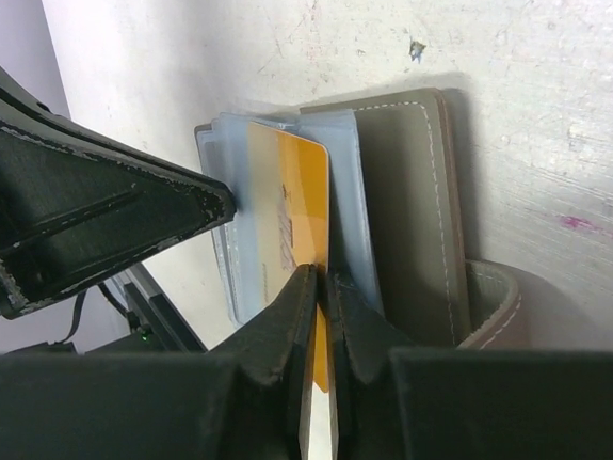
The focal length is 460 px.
Is the spot at pixel x=456, y=244 out past 7 cm from the camera? -> yes
Give me the range from the camera to the spot at pixel x=544, y=225. I need it in centimetres. No need to be exact. Number only. -> 9
Between the spot at pixel x=529, y=221 and the spot at pixel x=240, y=210, which is further from where the shot was taken? -> spot at pixel x=240, y=210
